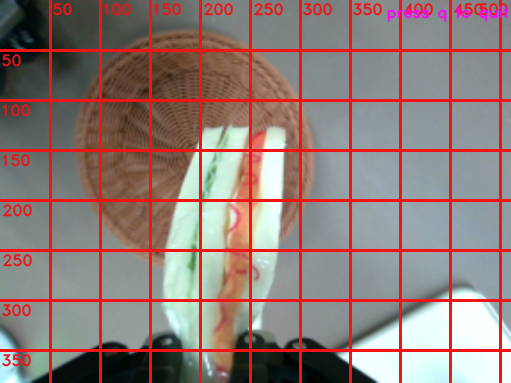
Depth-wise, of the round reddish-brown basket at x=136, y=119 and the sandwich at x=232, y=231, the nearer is the sandwich.
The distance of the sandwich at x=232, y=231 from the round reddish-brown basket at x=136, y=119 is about 0.327 meters.
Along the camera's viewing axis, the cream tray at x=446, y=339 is 0.449 meters out.
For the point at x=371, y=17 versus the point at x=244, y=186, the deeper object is the point at x=371, y=17.
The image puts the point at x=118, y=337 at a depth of 0.522 meters.
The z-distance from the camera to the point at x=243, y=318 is 0.123 meters.
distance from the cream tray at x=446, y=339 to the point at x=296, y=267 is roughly 0.243 meters
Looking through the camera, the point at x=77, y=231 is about 0.477 meters away.
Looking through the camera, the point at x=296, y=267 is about 0.452 meters away.
